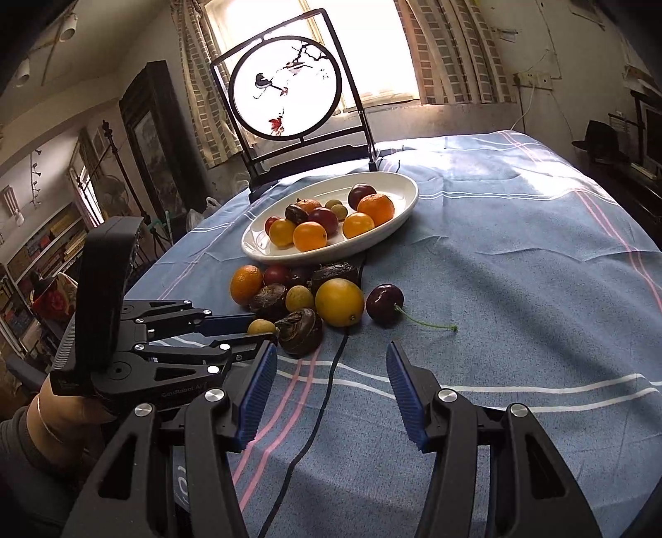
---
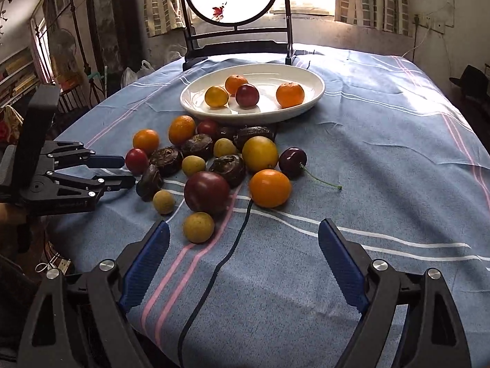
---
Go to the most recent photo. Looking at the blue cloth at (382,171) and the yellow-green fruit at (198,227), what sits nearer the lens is the yellow-green fruit.
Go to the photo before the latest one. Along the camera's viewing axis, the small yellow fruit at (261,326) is 207 millimetres out.
